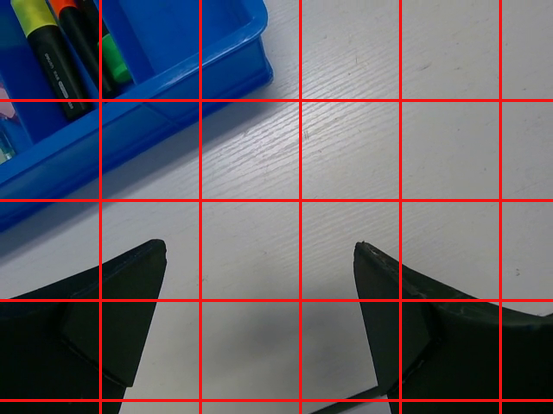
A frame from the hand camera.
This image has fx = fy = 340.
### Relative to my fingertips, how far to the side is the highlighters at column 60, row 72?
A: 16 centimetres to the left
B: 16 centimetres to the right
A

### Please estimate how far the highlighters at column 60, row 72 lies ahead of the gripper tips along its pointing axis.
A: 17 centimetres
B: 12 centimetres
A

